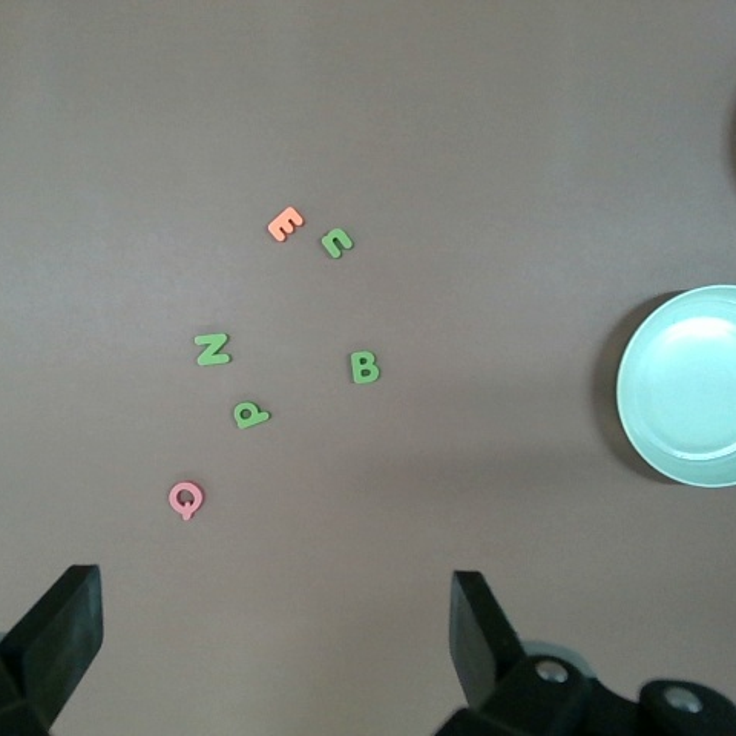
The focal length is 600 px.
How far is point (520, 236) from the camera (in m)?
0.59
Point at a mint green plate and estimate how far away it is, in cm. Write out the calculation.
Position in the image: (712, 385)
Edges: (708, 287), (708, 486)
Span in pixels = 486 - 287 = 199 px
True span ≈ 19.7 cm
Distance from the camera = focal length * true span / span in pixels = 600 * 19.7 / 199 = 59.4 cm
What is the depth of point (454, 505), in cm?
60.8
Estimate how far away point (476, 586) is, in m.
0.14
